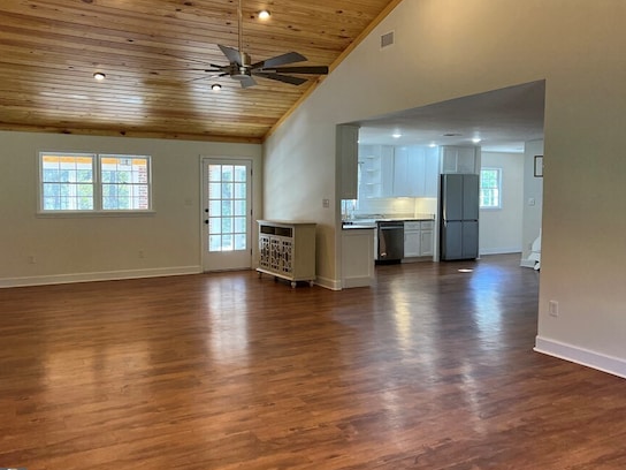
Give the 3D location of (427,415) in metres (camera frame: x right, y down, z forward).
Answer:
(0.67, 1.04, 2.98)

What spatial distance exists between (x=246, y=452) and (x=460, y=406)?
134 centimetres

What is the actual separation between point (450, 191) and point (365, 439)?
7528mm

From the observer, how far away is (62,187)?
24.4ft

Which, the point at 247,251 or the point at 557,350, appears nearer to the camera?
the point at 557,350

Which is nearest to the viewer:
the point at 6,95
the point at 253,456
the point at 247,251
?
the point at 253,456

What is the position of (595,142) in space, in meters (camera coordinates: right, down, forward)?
(2.06, -0.68, 3.68)

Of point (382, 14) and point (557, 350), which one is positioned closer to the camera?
point (557, 350)

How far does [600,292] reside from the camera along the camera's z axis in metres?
3.72

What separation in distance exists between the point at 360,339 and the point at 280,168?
426 cm

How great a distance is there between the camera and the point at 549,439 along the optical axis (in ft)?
8.86

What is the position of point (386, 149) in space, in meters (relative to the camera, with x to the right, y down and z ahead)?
(1.36, -1.60, 9.41)

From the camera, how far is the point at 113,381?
351 centimetres

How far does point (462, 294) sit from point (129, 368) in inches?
169

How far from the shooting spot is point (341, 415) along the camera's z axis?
2974 millimetres

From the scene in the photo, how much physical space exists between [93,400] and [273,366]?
4.05ft

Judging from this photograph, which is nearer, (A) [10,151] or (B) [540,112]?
(B) [540,112]

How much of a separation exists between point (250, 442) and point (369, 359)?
1.53 meters

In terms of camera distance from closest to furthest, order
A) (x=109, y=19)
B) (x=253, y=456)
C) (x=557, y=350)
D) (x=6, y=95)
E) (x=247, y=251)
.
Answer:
(x=253, y=456) < (x=557, y=350) < (x=109, y=19) < (x=6, y=95) < (x=247, y=251)

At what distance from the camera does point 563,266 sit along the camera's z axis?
3.97m

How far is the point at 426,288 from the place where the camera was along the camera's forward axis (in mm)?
6976

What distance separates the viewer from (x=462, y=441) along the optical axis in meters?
2.67

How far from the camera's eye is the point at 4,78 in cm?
584
